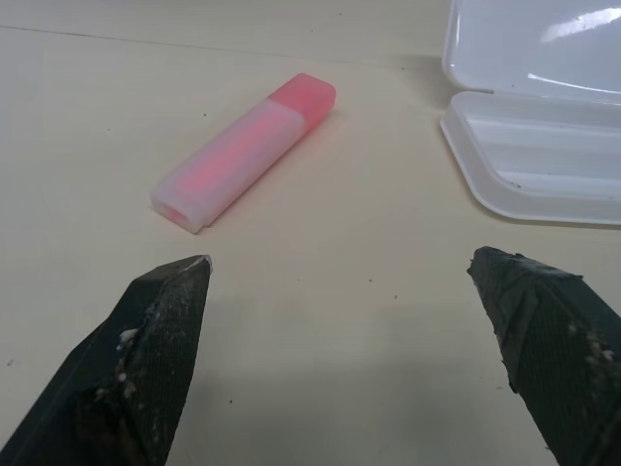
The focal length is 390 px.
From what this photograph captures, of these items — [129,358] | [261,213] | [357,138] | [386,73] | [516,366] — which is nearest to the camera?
[129,358]

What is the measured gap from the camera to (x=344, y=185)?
0.602ft

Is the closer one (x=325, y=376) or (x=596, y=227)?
(x=325, y=376)

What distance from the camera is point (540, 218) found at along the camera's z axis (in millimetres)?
175

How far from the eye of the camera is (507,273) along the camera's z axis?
85 mm

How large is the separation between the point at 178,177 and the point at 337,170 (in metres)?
0.075

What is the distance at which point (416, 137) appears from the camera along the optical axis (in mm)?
216

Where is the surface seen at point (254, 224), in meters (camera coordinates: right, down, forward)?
(-0.023, -0.003, 0.161)

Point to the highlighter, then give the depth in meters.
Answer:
(244, 151), 0.169 meters

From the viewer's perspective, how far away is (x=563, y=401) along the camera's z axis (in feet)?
0.222

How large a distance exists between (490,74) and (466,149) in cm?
6.7

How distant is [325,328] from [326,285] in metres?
0.018

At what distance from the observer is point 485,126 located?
0.758 feet

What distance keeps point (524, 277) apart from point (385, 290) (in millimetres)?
67

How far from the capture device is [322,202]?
0.174m

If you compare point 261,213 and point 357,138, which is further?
point 357,138

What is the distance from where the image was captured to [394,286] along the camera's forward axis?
144 mm

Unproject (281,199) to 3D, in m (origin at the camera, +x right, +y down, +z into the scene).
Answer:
(-0.013, -0.015, 0.172)
